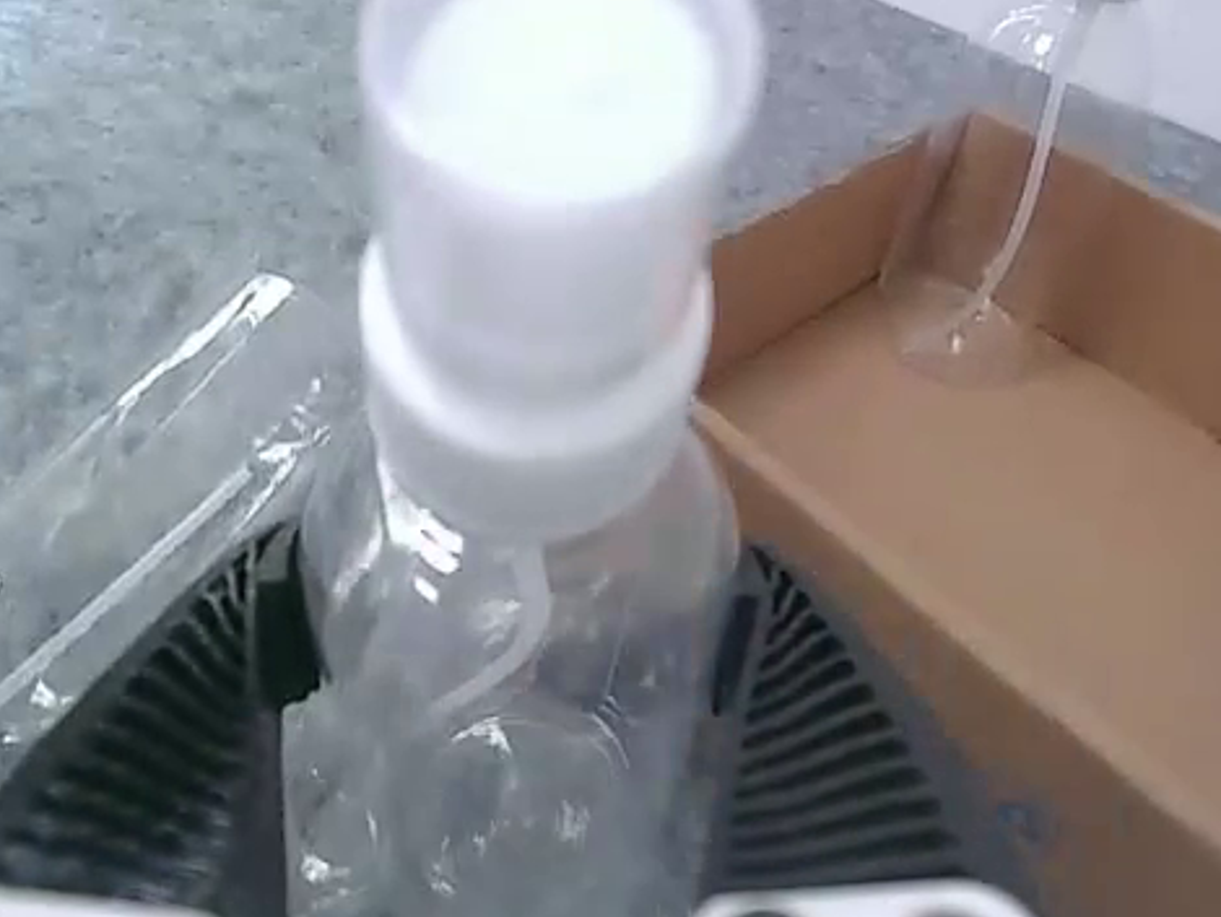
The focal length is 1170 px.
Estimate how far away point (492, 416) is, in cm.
8.4
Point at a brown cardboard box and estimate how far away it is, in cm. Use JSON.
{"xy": [1100, 554], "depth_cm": 27.2}
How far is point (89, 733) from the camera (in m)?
0.090
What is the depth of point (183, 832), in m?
0.084
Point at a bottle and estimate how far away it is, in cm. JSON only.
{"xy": [978, 258], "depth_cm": 30.3}
